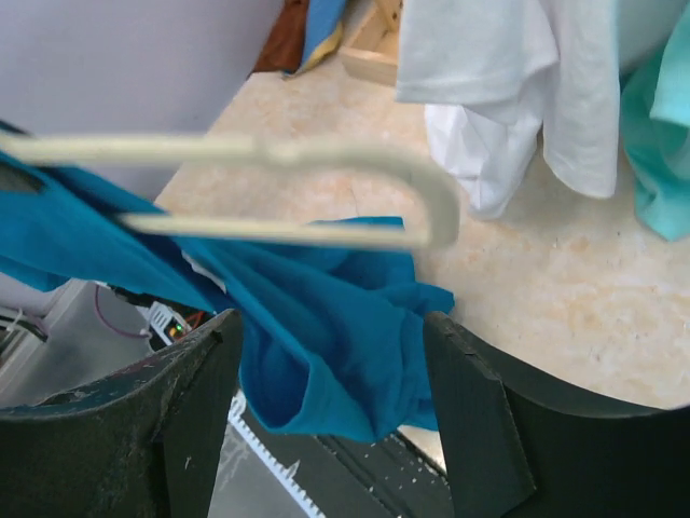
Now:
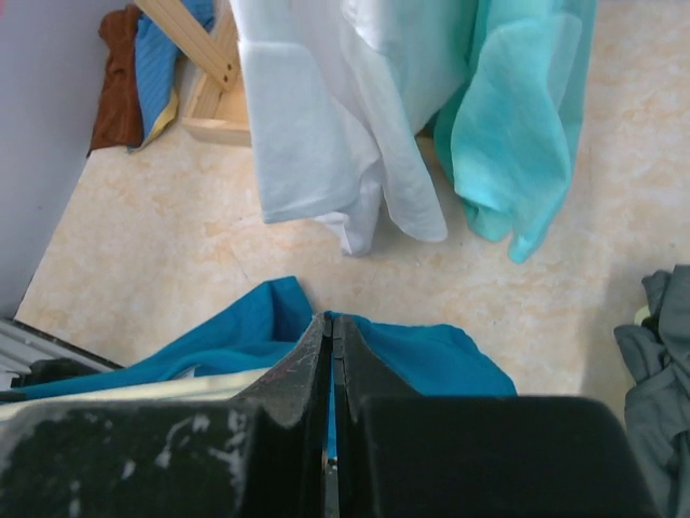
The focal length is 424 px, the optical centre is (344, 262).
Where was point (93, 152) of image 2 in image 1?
[253, 75]
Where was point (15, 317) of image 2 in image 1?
[152, 205]
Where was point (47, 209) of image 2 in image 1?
[201, 120]
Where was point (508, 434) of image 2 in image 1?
on the gripper
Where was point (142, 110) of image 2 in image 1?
[306, 38]
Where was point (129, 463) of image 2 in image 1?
on the gripper
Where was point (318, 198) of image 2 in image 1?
[468, 78]
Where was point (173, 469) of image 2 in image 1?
on the gripper
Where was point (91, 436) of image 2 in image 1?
on the gripper
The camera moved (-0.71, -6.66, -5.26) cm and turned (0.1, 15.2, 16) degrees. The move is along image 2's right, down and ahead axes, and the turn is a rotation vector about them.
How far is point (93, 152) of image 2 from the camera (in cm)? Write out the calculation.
In image 1: (253, 75)
Lens distortion: small
Without the rotation = (253, 75) rotated by (-0.1, -15.2, -16) degrees = (70, 107)
Shift in y = 107 - 152 = -45 px
Pixels from centre = 107 - 262 = -155 px
Depth = (focal length * move down - pixels from centre * move ahead) / shift = (424 * (-6.66) - (-155) * (-5.26)) / (-45) = (-2823.84 - 815.3) / (-45) = -3639.14 / (-45) = 80.9 cm
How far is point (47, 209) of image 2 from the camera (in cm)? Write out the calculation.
In image 1: (201, 120)
Lens distortion: small
Without the rotation = (201, 120) rotated by (-0.1, -15.2, -16) degrees = (20, 168)
Shift in y = 168 - 209 = -41 px
Pixels from centre = 168 - 262 = -94 px
Depth = (focal length * move down - pixels from centre * move ahead) / shift = (424 * (-6.66) - (-94) * (-5.26)) / (-41) = (-2823.84 - 494.44) / (-41) = -3318.28 / (-41) = 80.9 cm
